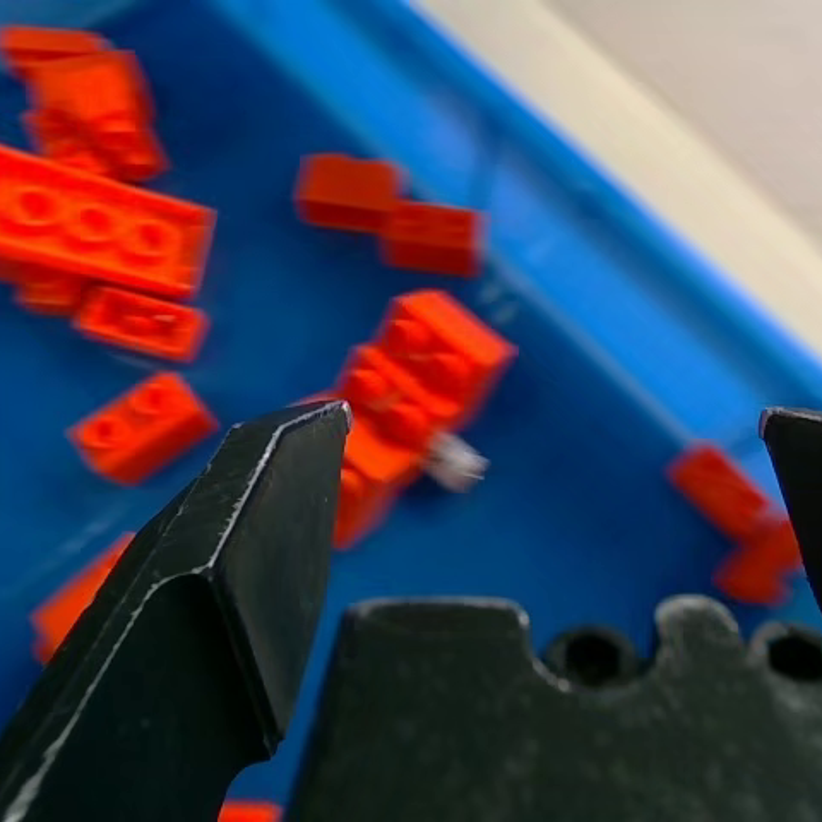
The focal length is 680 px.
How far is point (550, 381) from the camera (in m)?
0.21
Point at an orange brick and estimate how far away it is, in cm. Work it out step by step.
Position in the image: (154, 423)
Edge pixels: (89, 465), (194, 397)
Apparent span = √((194 − 89)² + (465 − 397)²) = 125 px
True span ≈ 3.1 cm
Depth = focal length × true span ÷ apparent span = 680 × 3.1 ÷ 125 = 16.9 cm
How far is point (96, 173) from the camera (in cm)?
20.6
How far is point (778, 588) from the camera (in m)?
0.19
